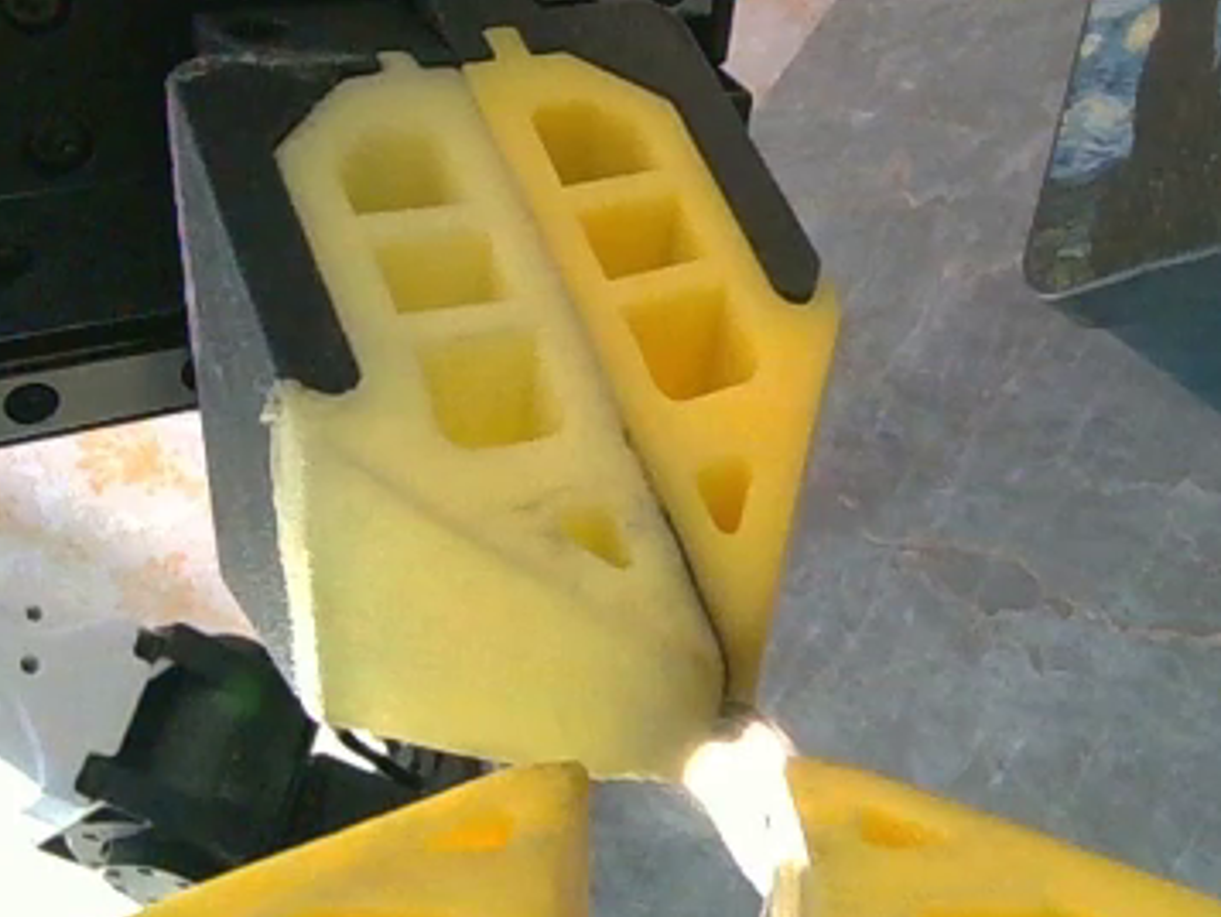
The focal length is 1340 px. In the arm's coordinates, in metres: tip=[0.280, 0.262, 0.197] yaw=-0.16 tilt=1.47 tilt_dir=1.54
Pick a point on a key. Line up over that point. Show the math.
Key: at (733, 781)
Spot straight below the gripper: below the picture
Offset right in the picture ≈ 0.001 m
Offset up in the picture ≈ 0.005 m
Picture right, in the arm's axes = (cos(yaw), sin(yaw)) = (cos(-0.16), sin(-0.16)) = (0.987, -0.159)
Picture up, in the arm's axes = (-sin(yaw), cos(yaw)) = (0.159, 0.987)
Move = offset right × picture right + offset up × picture up = 0.001 × (0.987, -0.159) + 0.005 × (0.159, 0.987) = (0.002, 0.005) m
Goal = tip + move = (0.280, 0.262) + (0.002, 0.005) = (0.282, 0.267) m
Length of the move = √(0.002² + 0.005²) = 0.005 m
Lined up already (within 0.02 m)? 0.005 < 0.02, so yes
